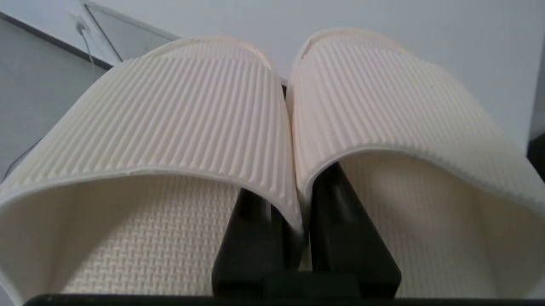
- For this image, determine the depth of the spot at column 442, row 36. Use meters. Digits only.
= 0.402
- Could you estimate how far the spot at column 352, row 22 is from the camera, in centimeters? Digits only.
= 39.4
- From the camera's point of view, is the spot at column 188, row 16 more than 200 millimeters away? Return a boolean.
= true
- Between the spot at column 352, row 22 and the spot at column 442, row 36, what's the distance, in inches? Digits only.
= 5.3
